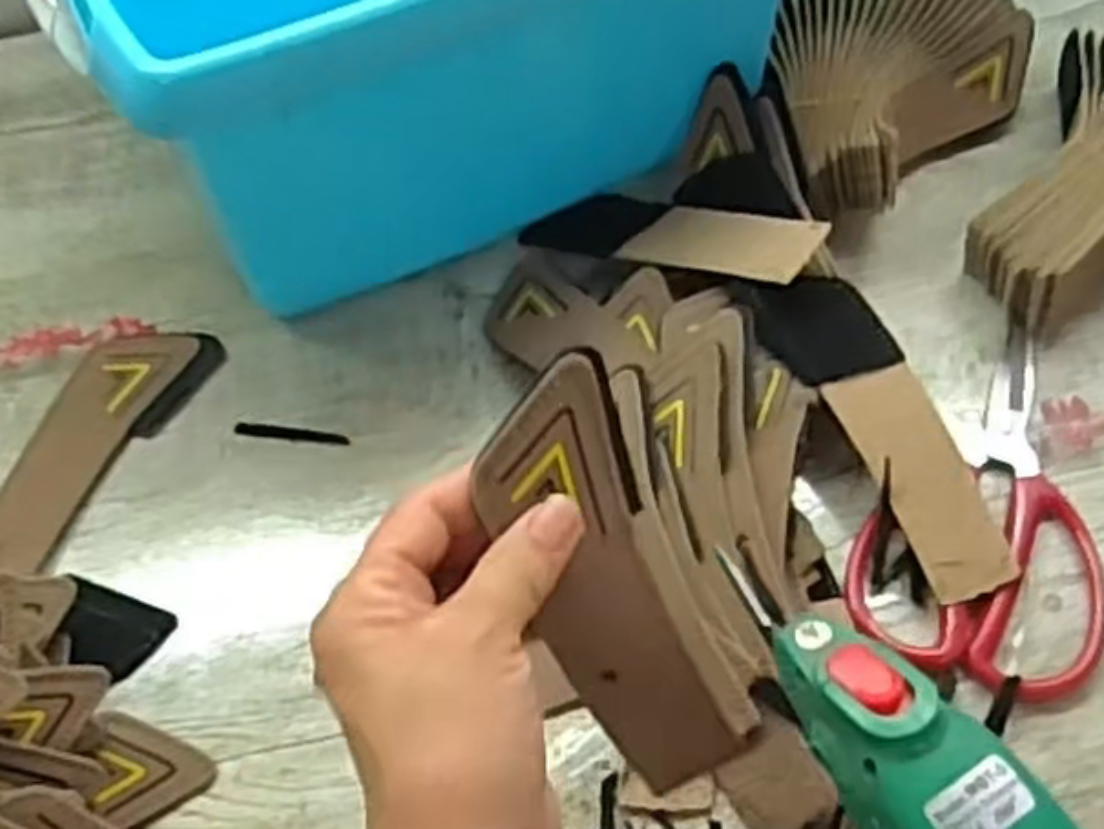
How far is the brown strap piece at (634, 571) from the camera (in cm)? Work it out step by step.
Edge pixels: (527, 391), (696, 779)
Physical size ≈ 13.0 cm
Size in the image = √((696 − 527)² + (779 − 391)²) = 423 px
Focal length ≈ 1260 px
Distance = focal length × physical size / size in the image = 1260 × 13.0 / 423 = 38.7 cm
